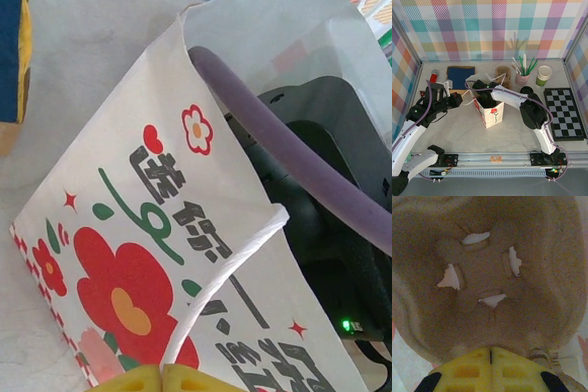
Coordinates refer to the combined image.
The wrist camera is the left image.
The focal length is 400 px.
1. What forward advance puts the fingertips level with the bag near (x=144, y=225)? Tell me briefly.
84 millimeters from the fingertips.
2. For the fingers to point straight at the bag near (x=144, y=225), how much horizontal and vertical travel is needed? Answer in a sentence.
The offset is 6 millimeters to the left and 3 millimeters up.
